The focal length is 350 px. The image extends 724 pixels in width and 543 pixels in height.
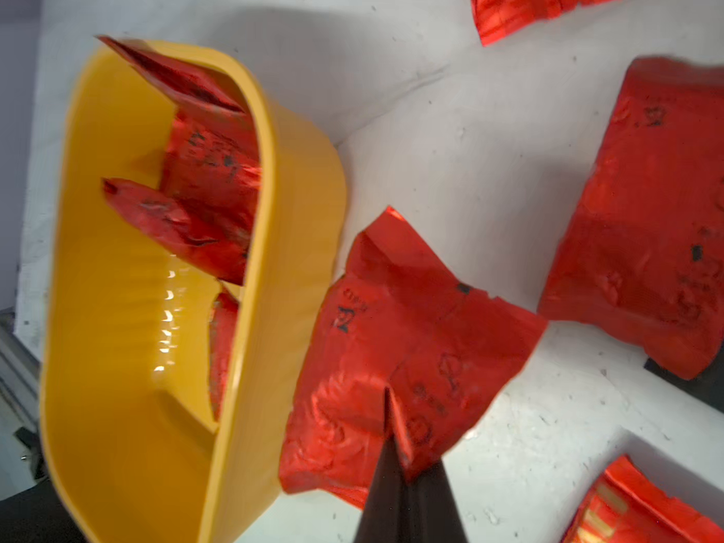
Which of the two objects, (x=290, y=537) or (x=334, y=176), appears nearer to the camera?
(x=334, y=176)

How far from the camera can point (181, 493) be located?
0.790ft

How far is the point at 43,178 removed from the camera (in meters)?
0.403

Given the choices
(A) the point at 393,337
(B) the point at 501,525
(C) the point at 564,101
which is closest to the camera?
(A) the point at 393,337

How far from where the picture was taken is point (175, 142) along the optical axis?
0.229m

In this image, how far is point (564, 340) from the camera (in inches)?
5.28

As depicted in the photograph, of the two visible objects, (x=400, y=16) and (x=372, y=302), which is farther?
(x=400, y=16)

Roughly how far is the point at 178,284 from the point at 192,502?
5.26 inches

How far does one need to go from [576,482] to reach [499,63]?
167 millimetres

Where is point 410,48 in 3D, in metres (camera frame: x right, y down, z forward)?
(0.024, -0.101, 0.164)

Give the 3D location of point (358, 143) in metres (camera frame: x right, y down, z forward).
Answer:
(-0.001, -0.064, 0.184)

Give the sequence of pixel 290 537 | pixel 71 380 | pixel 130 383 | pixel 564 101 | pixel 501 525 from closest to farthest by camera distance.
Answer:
pixel 564 101, pixel 501 525, pixel 290 537, pixel 71 380, pixel 130 383

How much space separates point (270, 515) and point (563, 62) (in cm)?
28.4

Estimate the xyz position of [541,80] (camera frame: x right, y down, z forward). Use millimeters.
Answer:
(74, -74, 133)

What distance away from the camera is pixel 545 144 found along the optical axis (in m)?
0.133

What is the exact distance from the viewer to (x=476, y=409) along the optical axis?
0.249 feet

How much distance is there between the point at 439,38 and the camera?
0.512ft

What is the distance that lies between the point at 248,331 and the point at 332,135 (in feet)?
0.359

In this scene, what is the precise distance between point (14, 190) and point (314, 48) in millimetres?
504

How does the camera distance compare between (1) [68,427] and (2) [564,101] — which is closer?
(2) [564,101]

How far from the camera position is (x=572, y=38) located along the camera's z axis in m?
0.126

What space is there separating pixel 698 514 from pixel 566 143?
0.130m

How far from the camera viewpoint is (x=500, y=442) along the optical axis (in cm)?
15.1
